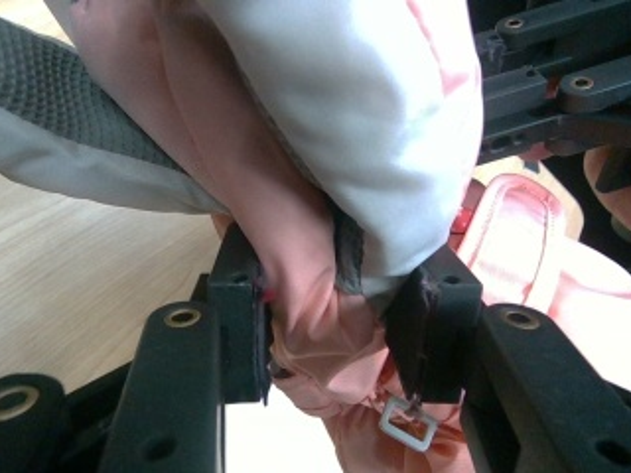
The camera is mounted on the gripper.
**Question:** Estimate how far the surface at 70,387 lies from the small metal buckle seen at 405,422 in the physical scene.
A) 0.314 m
B) 0.178 m
**Answer:** B)

**Question:** Seen from the camera, which is farther off, the small metal buckle seen at 405,422 or the surface at 70,387?
A) the surface at 70,387
B) the small metal buckle seen at 405,422
**Answer:** A)

**Question:** How far apart, point to point, are the surface at 30,312 and the surface at 279,456?
A) 0.293 m
B) 0.153 m
**Answer:** B)

**Question:** Need to know the nearer one: the surface at 279,456 or the surface at 304,198.
A) the surface at 279,456
B) the surface at 304,198
**Answer:** B)

**Question:** Straight-line distance, the surface at 365,156 to the surface at 269,341?
A) 0.048 m
B) 0.025 m
**Answer:** A)

